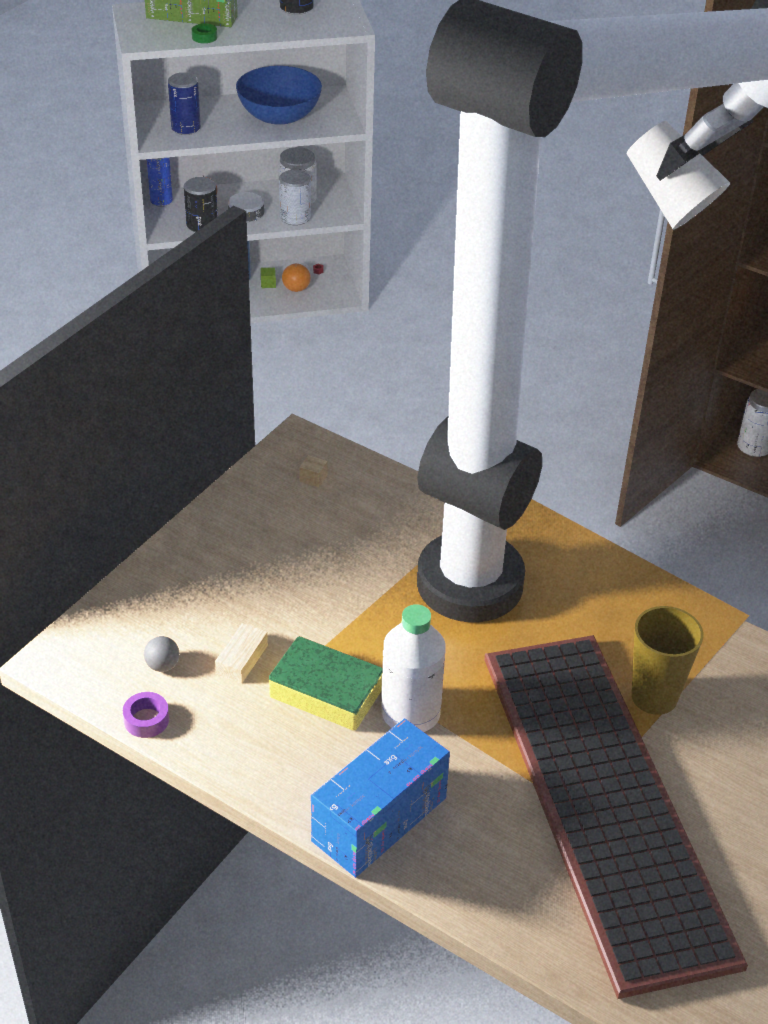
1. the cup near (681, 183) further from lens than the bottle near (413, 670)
Yes.
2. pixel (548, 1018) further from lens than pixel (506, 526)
Yes.
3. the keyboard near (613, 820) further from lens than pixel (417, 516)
No.
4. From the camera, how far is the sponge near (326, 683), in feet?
5.6
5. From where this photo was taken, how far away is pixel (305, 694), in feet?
5.6
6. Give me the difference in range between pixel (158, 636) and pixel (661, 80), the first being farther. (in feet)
0.8
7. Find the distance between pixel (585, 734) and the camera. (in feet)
5.5
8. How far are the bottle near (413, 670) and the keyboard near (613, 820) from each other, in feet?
0.8
